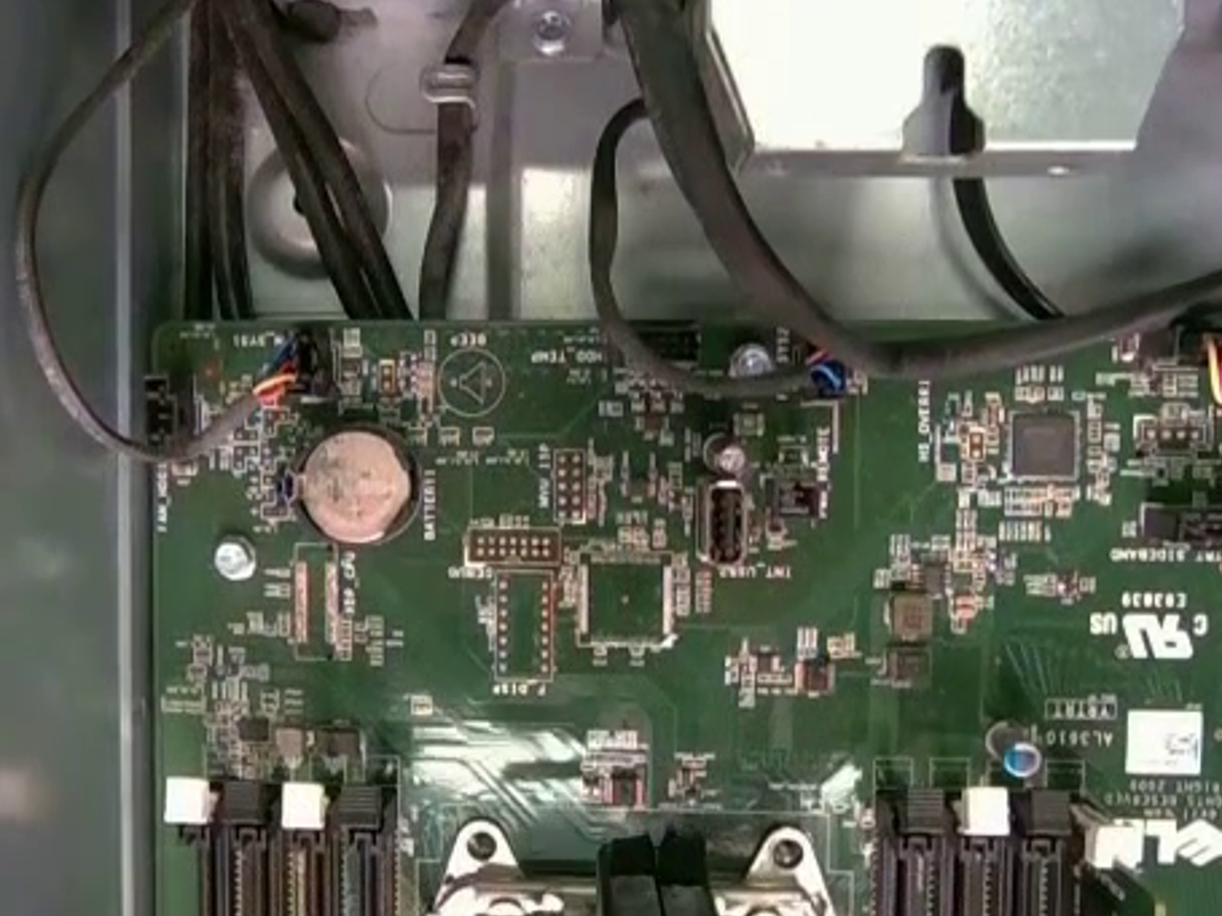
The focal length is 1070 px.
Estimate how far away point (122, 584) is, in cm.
19.1
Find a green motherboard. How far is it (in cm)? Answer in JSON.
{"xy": [1043, 621], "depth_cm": 18.9}
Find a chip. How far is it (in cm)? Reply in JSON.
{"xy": [1043, 433], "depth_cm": 18.7}
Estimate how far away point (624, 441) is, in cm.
19.2
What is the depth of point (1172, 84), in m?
0.197
